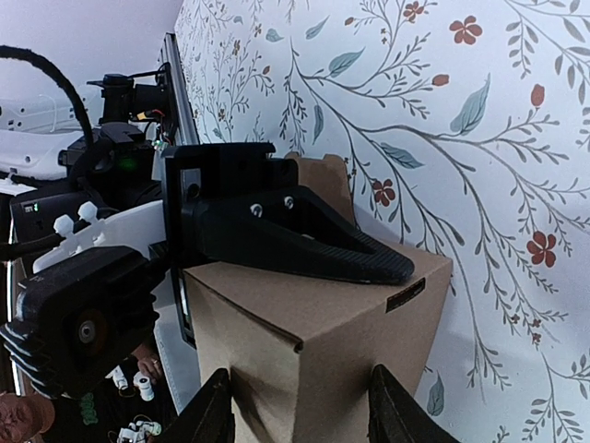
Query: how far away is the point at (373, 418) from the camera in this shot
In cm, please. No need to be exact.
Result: 8 centimetres
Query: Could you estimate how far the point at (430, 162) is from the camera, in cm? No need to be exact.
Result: 14 centimetres
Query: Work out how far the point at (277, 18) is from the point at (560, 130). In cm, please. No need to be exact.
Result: 24 centimetres
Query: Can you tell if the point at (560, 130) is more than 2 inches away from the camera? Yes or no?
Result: Yes
